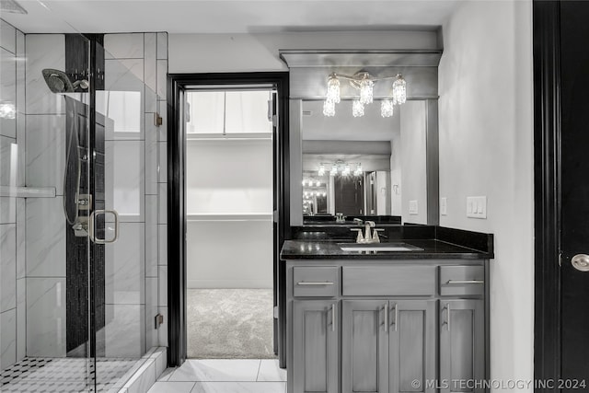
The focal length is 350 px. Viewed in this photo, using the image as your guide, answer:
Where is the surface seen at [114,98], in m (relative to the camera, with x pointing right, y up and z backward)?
(-1.05, 0.58, -2.03)

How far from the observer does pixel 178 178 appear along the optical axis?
2.38 metres

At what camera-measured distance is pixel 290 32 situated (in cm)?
237

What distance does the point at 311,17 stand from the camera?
2.18 m

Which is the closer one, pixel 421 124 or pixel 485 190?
pixel 485 190

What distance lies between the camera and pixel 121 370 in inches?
79.1

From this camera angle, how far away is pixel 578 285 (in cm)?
134

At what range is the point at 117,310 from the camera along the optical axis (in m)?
2.05

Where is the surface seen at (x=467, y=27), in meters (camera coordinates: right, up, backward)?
(0.96, 0.94, -1.93)

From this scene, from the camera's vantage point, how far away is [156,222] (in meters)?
2.38

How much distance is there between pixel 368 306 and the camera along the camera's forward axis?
1720 millimetres

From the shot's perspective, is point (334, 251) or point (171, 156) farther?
point (171, 156)

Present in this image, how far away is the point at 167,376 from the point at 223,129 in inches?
98.6

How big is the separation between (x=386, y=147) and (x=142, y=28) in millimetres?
1835

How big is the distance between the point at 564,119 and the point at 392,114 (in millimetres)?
1118

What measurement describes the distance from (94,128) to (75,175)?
0.27 metres

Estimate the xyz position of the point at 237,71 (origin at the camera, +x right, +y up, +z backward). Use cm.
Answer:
(-39, 86, -238)

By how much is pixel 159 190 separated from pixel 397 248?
5.31 ft

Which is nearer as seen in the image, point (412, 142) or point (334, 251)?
point (334, 251)

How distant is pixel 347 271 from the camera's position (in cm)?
173

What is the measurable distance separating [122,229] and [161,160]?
0.54 m
